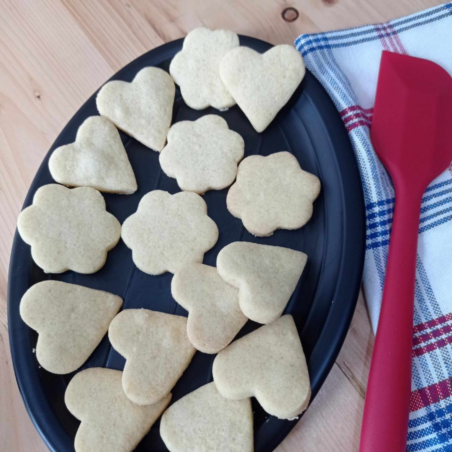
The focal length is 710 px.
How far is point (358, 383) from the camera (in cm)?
42.2
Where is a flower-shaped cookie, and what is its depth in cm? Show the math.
Location: (68, 228)
Opposite edges: (21, 213), (115, 244)
Span in pixels = √((115 - 21)² + (244 - 213)²) = 99 px
Actual span ≈ 6.1 cm
Distance = focal length · actual span / span in pixels = 710 · 6.1 / 99 = 43.7 cm
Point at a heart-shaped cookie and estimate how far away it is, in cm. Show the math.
Location: (266, 369)
Opposite edges: (221, 350), (310, 389)
Span in pixels = √((310 - 221)² + (389 - 350)²) = 97 px
Actual span ≈ 5.5 cm
Distance = focal length · actual span / span in pixels = 710 · 5.5 / 97 = 40.3 cm
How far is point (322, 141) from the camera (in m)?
0.450
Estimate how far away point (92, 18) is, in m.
0.508
